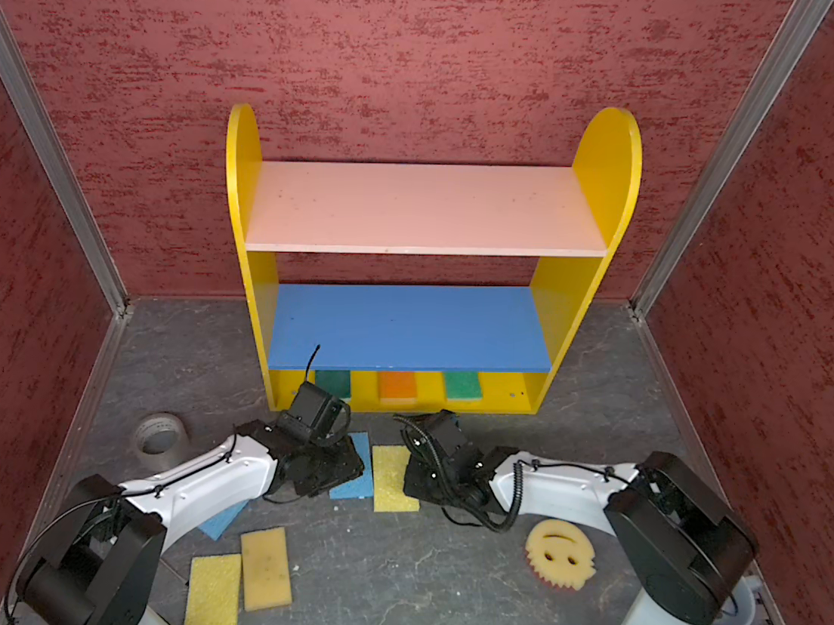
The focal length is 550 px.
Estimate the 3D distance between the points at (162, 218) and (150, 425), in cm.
41.7
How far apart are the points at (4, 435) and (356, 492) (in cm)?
57.4
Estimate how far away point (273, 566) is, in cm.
84.8
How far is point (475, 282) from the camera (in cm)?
123.5
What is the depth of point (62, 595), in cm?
44.7
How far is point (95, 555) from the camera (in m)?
0.485
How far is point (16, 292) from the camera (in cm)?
90.3
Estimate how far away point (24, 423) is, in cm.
92.3
